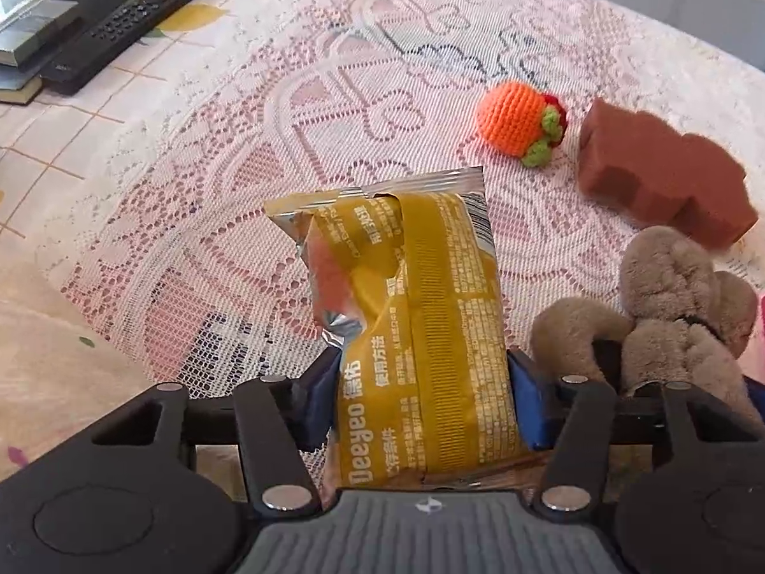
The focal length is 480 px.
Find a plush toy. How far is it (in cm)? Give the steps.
Location: (520, 120)
Edge pixels: (482, 98), (559, 142)
Size in the image = sqrt((559 - 482)**2 + (142 - 98)**2) = 89 px
Actual size ~ 5.0 cm
Depth = focal length * actual size / size in the image = 480 * 5.0 / 89 = 27.0 cm
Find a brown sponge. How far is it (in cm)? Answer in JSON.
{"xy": [643, 169], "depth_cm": 23.9}
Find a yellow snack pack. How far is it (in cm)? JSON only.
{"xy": [399, 258], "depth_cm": 14.0}
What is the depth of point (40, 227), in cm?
19.3
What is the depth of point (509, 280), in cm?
22.0
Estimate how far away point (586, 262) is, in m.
0.233
